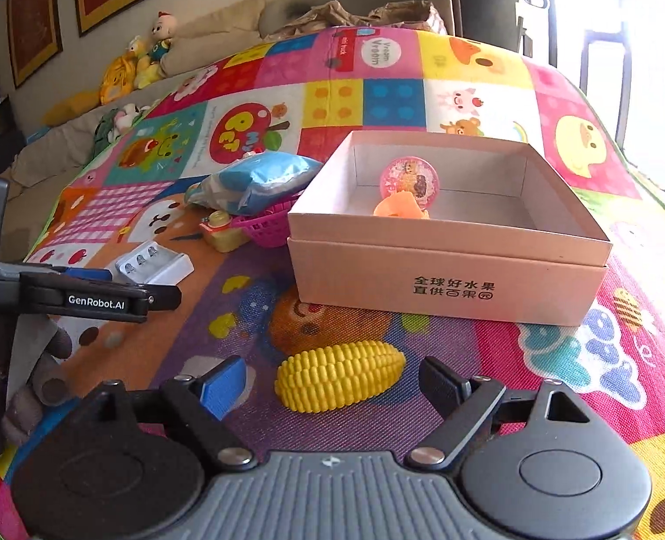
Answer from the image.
Query: Tell me the distance from the viewpoint to the spot at (245,420).
[A] 8.2 centimetres
[B] 15.8 centimetres
Result: B
Query: Compute the depth of the spot at (268,395) in camera coordinates.
[A] 7.8 centimetres
[B] 37.1 centimetres
[C] 81.0 centimetres
[D] 17.0 centimetres
Result: D
Query: Tell me the distance from the camera to the spot at (134,56).
[A] 565.4 centimetres
[B] 1241.9 centimetres
[C] 117.2 centimetres
[D] 257.4 centimetres
Result: C
Query: Is the spot at (512,294) nearer to the point the photo was taken from than the spot at (230,111)?
[A] No
[B] Yes
Result: B
Query: Looking at this photo, what's the depth of the spot at (444,184)?
[A] 7.8 centimetres
[B] 16.3 centimetres
[C] 34.0 centimetres
Result: C
Query: How much distance lies between the spot at (444,184) and the spot at (134,56), point to point?
[A] 172.5 centimetres
[B] 352.8 centimetres
Result: A
Query: how far away is the spot at (604,356) from the camera in this shot
[A] 10.6 centimetres
[B] 15.4 centimetres
Result: B
